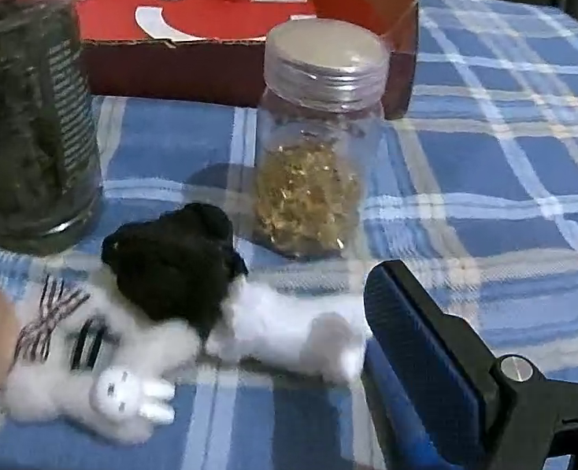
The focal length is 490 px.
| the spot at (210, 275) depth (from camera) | 14.0 centimetres |
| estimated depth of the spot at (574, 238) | 19.2 centimetres |
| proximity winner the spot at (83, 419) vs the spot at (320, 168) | The spot at (83, 419) |
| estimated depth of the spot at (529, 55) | 34.2 centimetres |
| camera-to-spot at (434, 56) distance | 32.0 centimetres |
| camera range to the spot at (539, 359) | 15.6 centimetres |
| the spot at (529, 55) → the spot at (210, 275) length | 33.3 centimetres |
